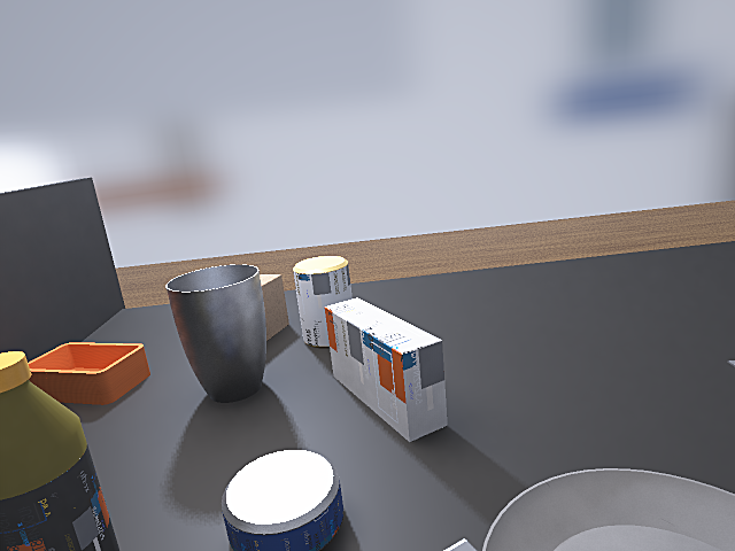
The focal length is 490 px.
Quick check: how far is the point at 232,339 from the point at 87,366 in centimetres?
28

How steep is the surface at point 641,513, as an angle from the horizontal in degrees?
32

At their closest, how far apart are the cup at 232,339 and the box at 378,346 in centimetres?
7

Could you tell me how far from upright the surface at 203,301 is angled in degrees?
0

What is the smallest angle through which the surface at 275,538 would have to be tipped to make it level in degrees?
88

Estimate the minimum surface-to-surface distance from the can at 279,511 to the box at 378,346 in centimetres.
9

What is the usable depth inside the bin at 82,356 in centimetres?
4

